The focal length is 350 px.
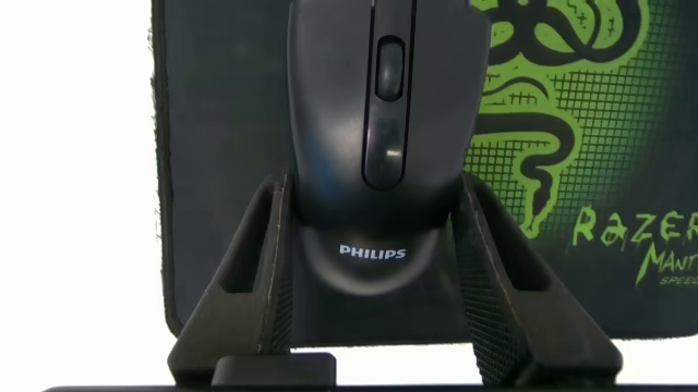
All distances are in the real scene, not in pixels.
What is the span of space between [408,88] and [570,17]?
0.332ft

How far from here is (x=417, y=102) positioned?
0.092 metres

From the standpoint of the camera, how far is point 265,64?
13.3 cm

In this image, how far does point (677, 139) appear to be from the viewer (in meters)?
0.158

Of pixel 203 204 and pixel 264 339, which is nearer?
pixel 264 339

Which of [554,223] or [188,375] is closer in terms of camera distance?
[188,375]

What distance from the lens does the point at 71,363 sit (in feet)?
0.493

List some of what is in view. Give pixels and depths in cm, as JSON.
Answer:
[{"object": "black mouse", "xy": [375, 98], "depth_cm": 9.1}, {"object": "green emblem", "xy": [546, 88], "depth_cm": 14.7}]

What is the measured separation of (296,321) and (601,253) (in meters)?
0.148

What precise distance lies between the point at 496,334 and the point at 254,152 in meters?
0.104

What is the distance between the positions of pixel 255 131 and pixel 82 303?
0.103m

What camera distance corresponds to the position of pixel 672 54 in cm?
14.9

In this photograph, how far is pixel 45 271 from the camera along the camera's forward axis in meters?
0.141

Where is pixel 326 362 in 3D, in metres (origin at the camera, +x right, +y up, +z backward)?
(-0.003, -0.029, -0.061)

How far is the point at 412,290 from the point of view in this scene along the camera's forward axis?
0.525ft

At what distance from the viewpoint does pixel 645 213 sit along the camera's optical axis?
0.541 feet

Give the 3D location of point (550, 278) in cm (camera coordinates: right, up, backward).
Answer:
(4.8, -1.9, -8.1)

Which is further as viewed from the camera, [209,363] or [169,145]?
[169,145]
